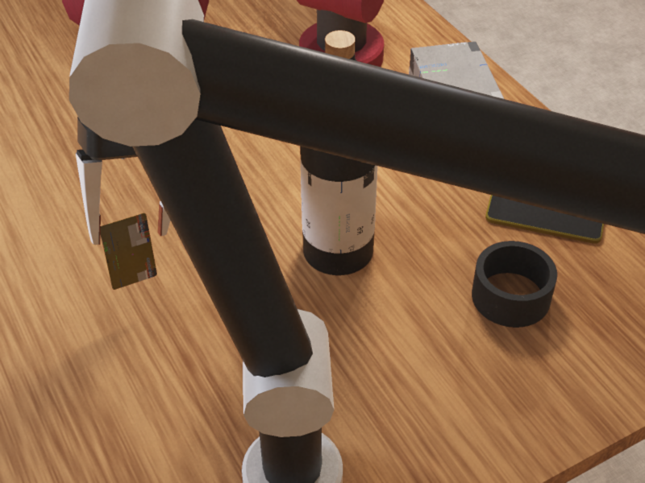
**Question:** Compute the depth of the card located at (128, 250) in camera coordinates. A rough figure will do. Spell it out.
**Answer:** one hundred eight centimetres

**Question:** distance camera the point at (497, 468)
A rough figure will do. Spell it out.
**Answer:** ninety-eight centimetres

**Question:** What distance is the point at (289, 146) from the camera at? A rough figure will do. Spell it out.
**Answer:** one hundred thirty-three centimetres

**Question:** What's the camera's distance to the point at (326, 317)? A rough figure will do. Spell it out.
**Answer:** one hundred twelve centimetres

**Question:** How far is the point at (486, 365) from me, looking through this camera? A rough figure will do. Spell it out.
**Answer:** one hundred seven centimetres

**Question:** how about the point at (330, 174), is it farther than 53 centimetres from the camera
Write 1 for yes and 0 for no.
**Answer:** 1

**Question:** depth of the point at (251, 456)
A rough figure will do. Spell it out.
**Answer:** ninety-five centimetres

